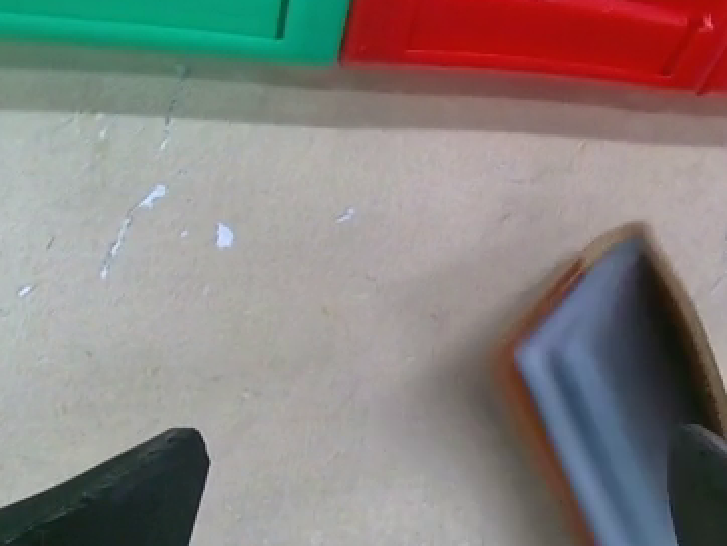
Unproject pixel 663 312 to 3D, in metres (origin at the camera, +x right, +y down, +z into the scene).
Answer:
(0.102, 0.013, 0.254)

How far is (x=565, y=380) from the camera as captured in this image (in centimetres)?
24.5

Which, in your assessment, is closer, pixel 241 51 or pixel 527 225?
pixel 241 51

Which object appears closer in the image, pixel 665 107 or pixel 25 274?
pixel 25 274

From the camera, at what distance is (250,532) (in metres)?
0.234

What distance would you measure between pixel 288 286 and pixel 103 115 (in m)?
0.068

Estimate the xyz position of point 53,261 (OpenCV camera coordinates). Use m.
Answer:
(-0.082, -0.003, 0.223)

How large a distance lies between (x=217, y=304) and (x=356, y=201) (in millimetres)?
52

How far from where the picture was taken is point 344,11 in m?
0.201

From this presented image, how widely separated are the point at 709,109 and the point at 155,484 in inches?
9.74

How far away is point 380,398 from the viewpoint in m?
0.246

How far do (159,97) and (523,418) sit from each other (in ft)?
0.492

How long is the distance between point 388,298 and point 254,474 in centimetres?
6.7

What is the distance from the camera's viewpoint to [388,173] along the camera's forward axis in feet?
0.817

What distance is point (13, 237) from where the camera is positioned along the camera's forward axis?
0.723ft

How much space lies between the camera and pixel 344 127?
0.807 ft

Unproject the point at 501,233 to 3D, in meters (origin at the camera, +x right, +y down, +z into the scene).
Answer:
(0.046, -0.013, 0.259)

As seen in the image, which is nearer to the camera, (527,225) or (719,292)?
(527,225)

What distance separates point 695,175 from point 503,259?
8.8 centimetres

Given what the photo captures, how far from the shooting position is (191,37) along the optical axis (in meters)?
0.202

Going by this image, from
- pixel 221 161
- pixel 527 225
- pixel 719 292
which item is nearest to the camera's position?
pixel 221 161

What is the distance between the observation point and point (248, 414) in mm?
235

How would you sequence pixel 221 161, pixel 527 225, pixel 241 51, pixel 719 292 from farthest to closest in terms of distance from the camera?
pixel 719 292
pixel 527 225
pixel 221 161
pixel 241 51
